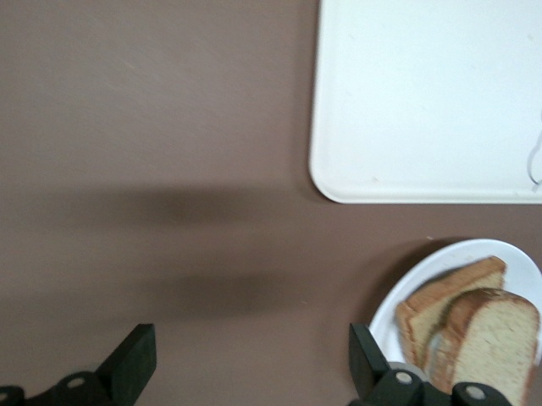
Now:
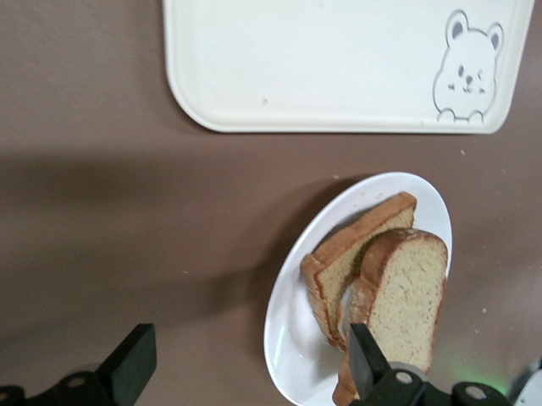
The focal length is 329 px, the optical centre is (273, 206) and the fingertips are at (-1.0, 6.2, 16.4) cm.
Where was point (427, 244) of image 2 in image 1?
[515, 307]
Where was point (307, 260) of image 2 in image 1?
[401, 306]
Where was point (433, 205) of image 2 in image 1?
[524, 271]
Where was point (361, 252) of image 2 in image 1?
[449, 305]
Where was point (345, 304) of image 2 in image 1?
[433, 349]
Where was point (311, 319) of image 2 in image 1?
[400, 358]
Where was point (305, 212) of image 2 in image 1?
[400, 266]
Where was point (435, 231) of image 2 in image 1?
[526, 295]
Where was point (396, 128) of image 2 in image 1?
[489, 200]
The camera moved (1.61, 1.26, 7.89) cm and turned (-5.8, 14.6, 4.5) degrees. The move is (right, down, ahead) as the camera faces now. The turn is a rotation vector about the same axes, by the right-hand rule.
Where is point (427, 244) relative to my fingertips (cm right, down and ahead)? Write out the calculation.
Match in image 1: (515, 307)
Lens distortion: small, but the parallax is too slight for a reliable depth
Depth ~ 26.5 cm
Right of the camera = (x - centre x) * depth / focal length = (427 - 273) * 26.5 / 329 = 12.4 cm
Down from the camera = (y - centre y) * depth / focal length = (244 - 206) * 26.5 / 329 = 3.1 cm
From the fingertips = (right, down, depth) - fingertips = (12.4, 3.1, 26.5) - (-1.0, 6.2, 16.4) = (13.4, -3.1, 10.1) cm
Between the fingers? no
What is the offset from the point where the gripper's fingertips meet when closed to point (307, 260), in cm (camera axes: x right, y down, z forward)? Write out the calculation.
Match in image 1: (401, 306)
Lens distortion: small
Corrected for the turn = (401, 306) rotated by (5.8, -14.6, -4.5) degrees = (315, 259)
Parallax in x = 315 - 307 = 8 px, too small to triangulate
Depth ~ 23.8 cm
Right of the camera = (x - centre x) * depth / focal length = (307 - 273) * 23.8 / 329 = 2.5 cm
Down from the camera = (y - centre y) * depth / focal length = (260 - 206) * 23.8 / 329 = 3.9 cm
From the fingertips = (right, down, depth) - fingertips = (2.5, 3.9, 23.8) - (-1.0, 6.2, 16.4) = (3.5, -2.3, 7.4) cm
Between the fingers? no
